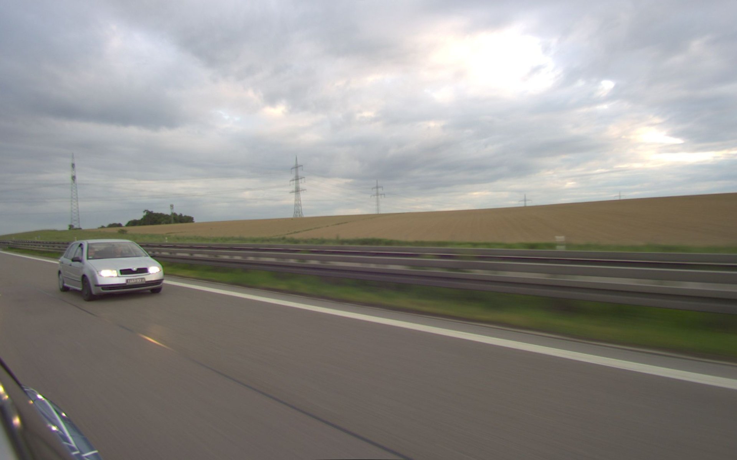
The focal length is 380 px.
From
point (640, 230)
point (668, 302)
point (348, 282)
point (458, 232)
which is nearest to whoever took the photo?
point (668, 302)

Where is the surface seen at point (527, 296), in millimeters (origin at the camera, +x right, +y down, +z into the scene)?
(3028, 1213, 7019)

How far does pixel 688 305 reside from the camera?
17.1ft

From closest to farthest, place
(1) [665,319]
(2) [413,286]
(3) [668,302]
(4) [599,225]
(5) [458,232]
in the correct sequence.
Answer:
(3) [668,302] < (1) [665,319] < (2) [413,286] < (4) [599,225] < (5) [458,232]

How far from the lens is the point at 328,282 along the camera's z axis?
10.6 meters

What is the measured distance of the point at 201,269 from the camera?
15.0 m

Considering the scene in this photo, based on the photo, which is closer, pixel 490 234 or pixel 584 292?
pixel 584 292

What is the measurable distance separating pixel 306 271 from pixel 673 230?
47052 millimetres

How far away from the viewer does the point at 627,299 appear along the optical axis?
18.6ft

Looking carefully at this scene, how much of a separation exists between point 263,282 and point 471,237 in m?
45.1

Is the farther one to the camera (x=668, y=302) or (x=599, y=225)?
(x=599, y=225)

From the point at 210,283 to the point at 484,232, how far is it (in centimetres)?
5087

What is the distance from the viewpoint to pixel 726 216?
2039 inches

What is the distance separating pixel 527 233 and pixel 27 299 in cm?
5152

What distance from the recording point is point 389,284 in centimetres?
944

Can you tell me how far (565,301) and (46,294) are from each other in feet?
39.8

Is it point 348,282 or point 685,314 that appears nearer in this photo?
point 685,314

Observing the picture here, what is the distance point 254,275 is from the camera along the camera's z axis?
39.5 ft

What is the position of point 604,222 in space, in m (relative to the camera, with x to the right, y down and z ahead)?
(34.87, -0.89, 55.15)

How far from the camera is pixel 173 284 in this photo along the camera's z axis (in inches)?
475

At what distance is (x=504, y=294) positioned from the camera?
294 inches

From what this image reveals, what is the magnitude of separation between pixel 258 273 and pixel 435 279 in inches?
269

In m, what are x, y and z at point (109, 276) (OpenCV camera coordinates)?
(-7.73, 1.44, 11.71)
